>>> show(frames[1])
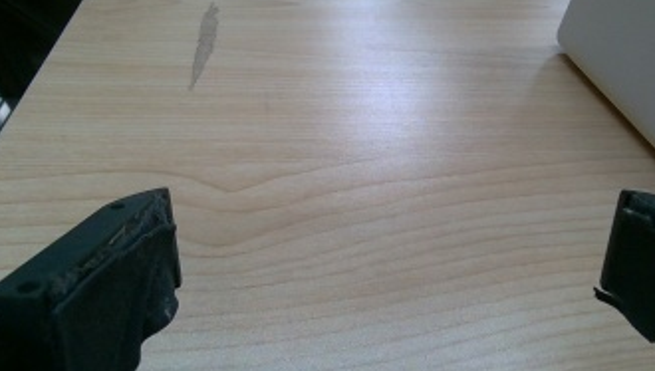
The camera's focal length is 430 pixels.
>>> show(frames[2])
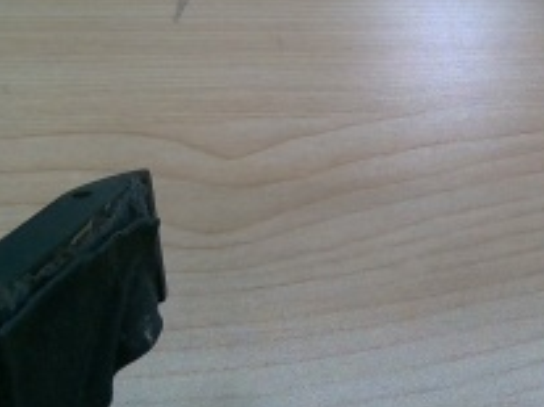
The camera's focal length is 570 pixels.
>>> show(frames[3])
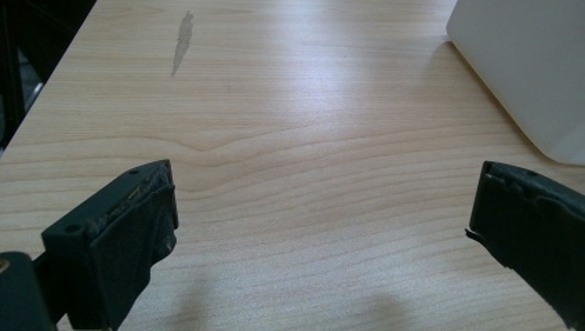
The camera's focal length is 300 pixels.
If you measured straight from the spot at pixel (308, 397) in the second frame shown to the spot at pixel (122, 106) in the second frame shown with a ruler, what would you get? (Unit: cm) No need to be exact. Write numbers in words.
ten centimetres

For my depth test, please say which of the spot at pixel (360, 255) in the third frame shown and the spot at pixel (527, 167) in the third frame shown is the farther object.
the spot at pixel (527, 167) in the third frame shown

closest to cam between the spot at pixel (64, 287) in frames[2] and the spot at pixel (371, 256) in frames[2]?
the spot at pixel (64, 287) in frames[2]

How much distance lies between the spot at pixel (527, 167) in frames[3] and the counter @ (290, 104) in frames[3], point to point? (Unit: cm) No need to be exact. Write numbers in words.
fourteen centimetres

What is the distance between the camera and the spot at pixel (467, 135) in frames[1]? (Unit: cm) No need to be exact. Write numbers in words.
twenty centimetres

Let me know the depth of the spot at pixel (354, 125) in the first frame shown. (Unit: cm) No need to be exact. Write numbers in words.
nineteen centimetres

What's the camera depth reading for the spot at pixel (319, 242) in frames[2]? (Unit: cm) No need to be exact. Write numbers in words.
fourteen centimetres

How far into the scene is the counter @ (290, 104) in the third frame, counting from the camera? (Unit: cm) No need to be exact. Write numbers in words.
eighteen centimetres

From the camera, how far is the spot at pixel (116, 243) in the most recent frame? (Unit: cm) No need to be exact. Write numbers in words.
six centimetres

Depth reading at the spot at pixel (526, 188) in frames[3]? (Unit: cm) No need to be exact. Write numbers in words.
seven centimetres

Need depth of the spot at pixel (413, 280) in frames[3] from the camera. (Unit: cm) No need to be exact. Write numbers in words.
twelve centimetres

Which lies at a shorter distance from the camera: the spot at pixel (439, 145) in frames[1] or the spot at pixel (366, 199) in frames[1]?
the spot at pixel (366, 199) in frames[1]

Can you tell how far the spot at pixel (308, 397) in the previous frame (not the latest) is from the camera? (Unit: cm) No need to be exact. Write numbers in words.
twelve centimetres

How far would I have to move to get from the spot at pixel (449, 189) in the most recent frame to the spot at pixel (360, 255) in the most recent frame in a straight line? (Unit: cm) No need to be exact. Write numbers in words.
six centimetres

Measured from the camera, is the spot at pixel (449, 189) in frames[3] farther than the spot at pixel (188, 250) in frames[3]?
yes

